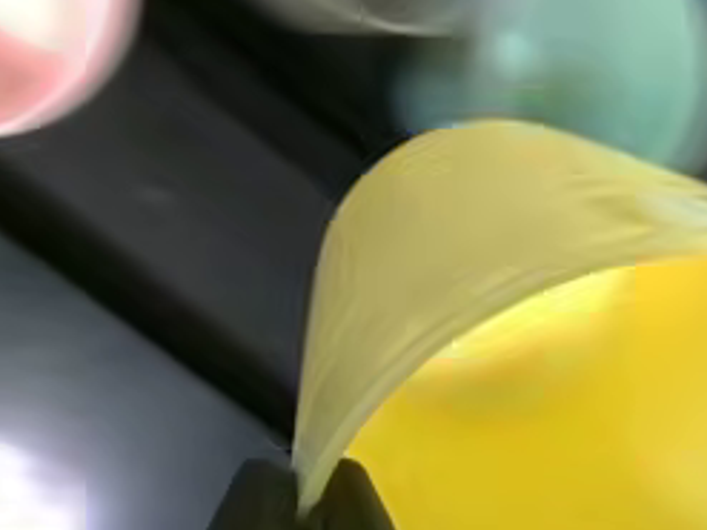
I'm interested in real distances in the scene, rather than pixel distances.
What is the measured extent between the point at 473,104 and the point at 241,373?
125mm

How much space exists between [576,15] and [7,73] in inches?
6.61

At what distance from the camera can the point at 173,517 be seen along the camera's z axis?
12.87 inches

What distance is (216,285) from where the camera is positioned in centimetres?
32.5

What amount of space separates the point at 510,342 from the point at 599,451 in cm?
2.4

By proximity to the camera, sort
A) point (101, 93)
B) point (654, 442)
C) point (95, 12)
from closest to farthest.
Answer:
point (654, 442)
point (95, 12)
point (101, 93)

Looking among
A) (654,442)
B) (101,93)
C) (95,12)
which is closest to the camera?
(654,442)

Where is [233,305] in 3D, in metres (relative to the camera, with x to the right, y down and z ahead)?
(-0.043, 0.014, 0.328)

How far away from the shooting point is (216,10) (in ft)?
1.045

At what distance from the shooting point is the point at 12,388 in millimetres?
301

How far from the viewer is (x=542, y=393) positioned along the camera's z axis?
159 millimetres

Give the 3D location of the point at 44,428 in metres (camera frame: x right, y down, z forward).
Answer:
(-0.105, 0.055, 0.306)

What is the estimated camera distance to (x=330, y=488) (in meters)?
0.091

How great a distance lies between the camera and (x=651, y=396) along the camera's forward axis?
144mm

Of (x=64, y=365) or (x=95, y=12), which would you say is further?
(x=64, y=365)

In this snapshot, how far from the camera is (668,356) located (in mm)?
141

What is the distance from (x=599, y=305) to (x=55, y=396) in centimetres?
21.2

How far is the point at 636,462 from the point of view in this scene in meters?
0.143

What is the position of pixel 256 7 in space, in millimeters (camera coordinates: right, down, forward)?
(-35, -91, 325)

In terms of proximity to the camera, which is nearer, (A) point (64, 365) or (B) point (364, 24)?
(B) point (364, 24)

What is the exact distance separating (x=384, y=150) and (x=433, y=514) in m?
0.219
